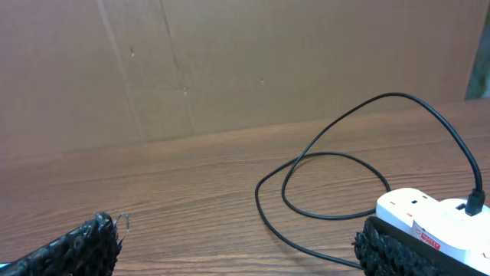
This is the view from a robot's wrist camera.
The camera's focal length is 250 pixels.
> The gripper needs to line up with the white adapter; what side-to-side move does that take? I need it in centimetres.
18.8 centimetres to the right.
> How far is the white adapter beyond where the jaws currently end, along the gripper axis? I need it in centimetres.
11.6 centimetres.
